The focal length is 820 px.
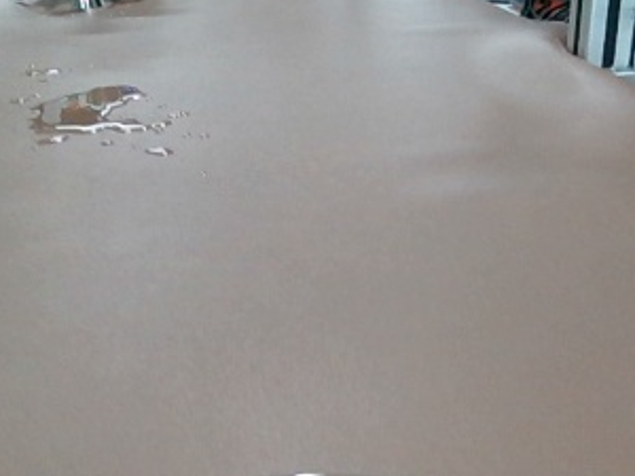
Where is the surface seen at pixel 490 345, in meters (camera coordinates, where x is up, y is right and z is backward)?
(-0.040, 0.064, -0.299)

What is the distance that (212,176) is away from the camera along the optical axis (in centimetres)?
48.3

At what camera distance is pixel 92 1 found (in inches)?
41.34

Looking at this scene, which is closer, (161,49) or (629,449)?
(629,449)

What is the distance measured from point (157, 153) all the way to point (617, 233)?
0.28m

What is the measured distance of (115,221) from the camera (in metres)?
0.43

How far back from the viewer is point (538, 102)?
23.09 inches

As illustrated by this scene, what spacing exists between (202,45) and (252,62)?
99mm

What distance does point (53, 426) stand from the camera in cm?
27.1

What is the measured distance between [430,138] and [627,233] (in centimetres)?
17.2

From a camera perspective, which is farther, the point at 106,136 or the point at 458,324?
the point at 106,136

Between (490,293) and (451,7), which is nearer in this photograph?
(490,293)

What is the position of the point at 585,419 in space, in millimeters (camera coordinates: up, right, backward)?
(-59, 87, -254)

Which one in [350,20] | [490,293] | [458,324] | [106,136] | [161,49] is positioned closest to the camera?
[458,324]

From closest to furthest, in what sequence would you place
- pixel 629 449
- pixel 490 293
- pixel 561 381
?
pixel 629 449 < pixel 561 381 < pixel 490 293

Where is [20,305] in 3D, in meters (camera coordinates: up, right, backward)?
(-0.029, -0.123, -0.350)

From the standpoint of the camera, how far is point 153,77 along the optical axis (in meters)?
0.71

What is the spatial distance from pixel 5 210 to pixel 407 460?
0.29m

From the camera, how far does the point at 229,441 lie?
0.26m

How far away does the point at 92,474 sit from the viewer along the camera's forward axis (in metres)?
0.25

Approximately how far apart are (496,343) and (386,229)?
11.4 cm

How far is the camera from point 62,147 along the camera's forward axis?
0.55 m

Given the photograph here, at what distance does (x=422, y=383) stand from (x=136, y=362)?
105 millimetres
